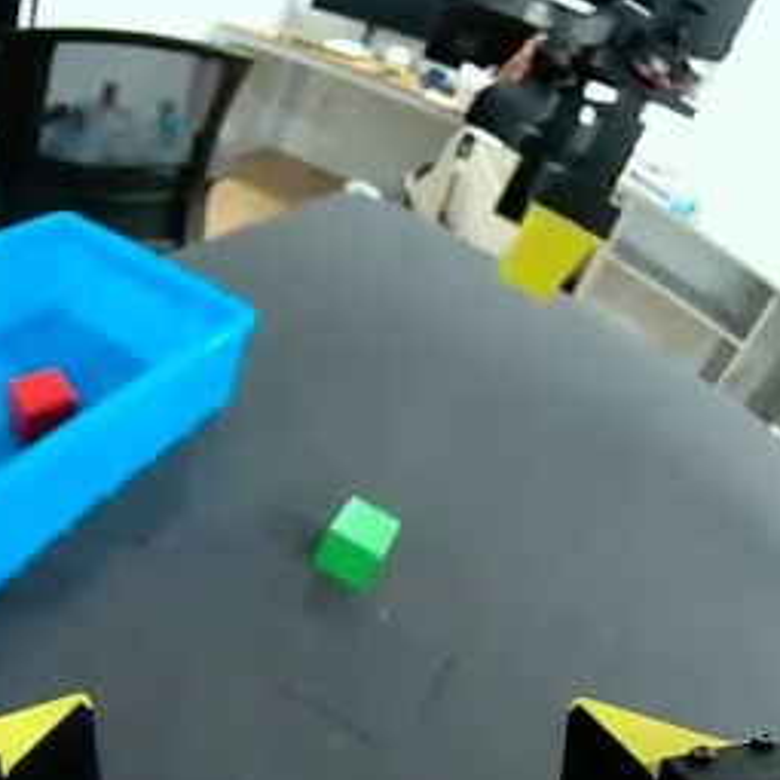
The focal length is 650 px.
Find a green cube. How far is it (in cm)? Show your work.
Location: (353, 549)
Opposite edges: (339, 580), (376, 506)
Span in the image = √((376 − 339)² + (580 − 506)²) = 83 px
Real span ≈ 4.3 cm
Depth = focal length × real span ÷ span in the image = 650 × 4.3 ÷ 83 = 33.7 cm
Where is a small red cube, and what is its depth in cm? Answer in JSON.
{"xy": [41, 396], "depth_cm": 31.5}
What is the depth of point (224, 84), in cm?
98.4
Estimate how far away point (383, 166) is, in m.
2.98
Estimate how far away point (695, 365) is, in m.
2.64
